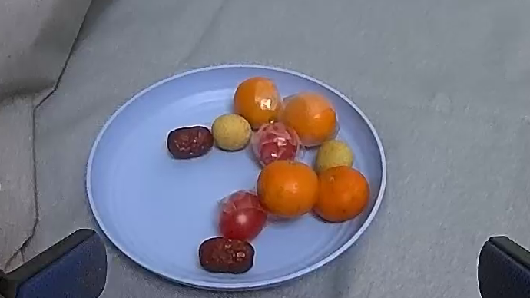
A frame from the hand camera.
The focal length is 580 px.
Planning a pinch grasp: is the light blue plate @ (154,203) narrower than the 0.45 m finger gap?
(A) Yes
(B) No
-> A
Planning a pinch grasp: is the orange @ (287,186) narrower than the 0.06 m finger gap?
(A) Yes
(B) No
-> A
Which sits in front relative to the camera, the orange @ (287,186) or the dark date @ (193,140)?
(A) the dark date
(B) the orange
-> B
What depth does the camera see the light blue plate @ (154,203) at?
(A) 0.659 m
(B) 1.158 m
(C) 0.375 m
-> C
